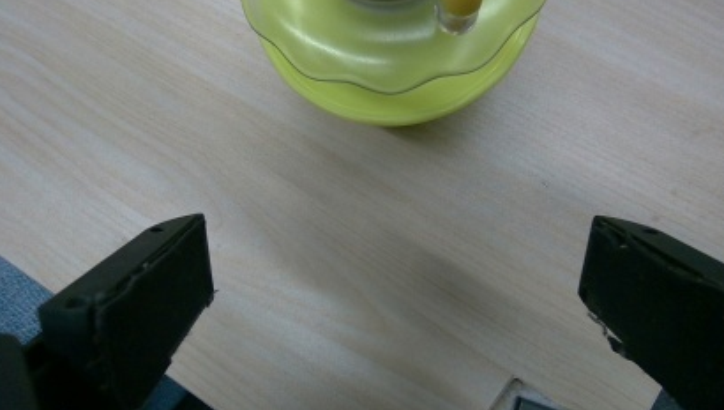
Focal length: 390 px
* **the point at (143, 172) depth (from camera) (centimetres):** 16
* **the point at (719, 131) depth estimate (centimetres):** 13
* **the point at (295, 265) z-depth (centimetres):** 15
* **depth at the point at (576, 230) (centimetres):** 14
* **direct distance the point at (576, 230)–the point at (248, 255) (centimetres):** 12
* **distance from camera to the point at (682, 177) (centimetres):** 13
